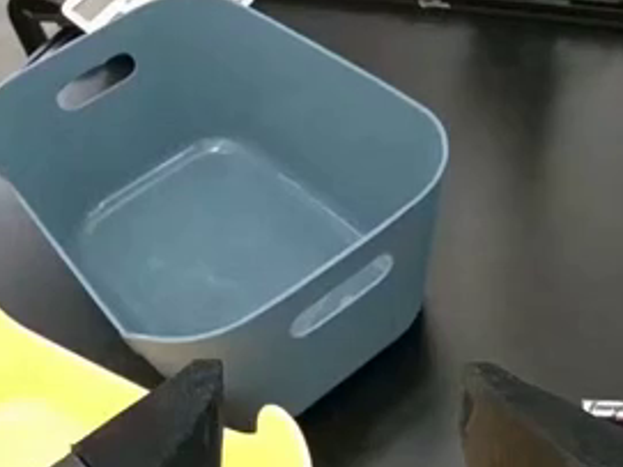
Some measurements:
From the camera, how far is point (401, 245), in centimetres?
36 cm
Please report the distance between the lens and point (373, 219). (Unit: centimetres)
47 cm
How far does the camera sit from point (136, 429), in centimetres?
8 cm
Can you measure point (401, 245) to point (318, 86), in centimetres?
14 cm
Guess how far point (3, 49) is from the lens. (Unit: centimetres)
263 cm
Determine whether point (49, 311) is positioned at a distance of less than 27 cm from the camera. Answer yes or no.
no
